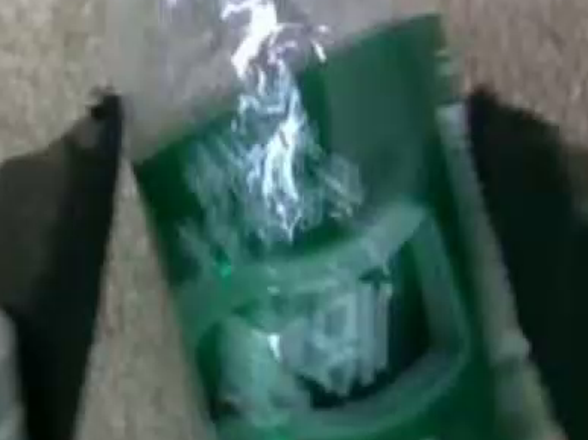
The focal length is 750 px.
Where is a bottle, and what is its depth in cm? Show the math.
Position in the image: (284, 75)
Edges: (149, 218), (464, 144)
Apparent size = √((464 - 149)² + (218 - 144)²) = 324 px
Actual size ≈ 5.3 cm
Distance from the camera = focal length · actual size / apparent size = 750 · 5.3 / 324 = 12.3 cm
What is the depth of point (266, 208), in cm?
11.5
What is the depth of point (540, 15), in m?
0.163
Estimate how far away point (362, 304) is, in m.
0.113
